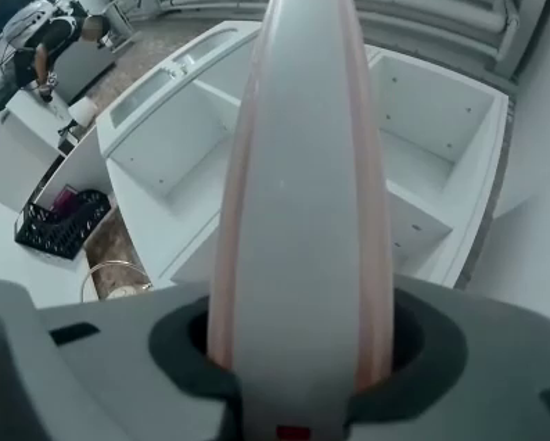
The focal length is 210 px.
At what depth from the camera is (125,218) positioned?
1.238ft

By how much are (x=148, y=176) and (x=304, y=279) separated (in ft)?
2.24

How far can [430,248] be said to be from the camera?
0.26 m

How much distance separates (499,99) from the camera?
0.21 meters

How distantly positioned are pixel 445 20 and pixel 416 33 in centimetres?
17.7

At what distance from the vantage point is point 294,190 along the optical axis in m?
0.07

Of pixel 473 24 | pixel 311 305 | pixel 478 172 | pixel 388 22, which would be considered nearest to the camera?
pixel 311 305

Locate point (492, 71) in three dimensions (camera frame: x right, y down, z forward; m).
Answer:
(0.998, -0.627, 0.479)

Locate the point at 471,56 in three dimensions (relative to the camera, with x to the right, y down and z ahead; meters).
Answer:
(0.874, -0.687, 0.486)

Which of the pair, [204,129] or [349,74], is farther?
[204,129]

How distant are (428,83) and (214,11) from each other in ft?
7.71

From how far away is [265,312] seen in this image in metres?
0.07

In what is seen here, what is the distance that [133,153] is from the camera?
0.52 m

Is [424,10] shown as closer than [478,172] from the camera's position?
No

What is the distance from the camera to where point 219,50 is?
48.5cm

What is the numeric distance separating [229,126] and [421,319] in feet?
2.10

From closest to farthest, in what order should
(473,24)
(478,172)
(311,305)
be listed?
(311,305)
(478,172)
(473,24)

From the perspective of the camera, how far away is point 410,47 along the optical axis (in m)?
0.67

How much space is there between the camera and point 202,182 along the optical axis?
26.01 inches

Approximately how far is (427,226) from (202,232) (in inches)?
12.48

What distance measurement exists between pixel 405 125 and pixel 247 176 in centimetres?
56.0

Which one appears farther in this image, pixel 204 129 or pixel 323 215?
pixel 204 129

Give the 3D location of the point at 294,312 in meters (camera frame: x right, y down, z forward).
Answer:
(0.006, 0.031, 0.070)
